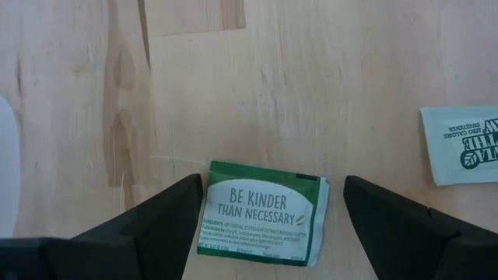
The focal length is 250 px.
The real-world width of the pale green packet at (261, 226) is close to 5 cm.
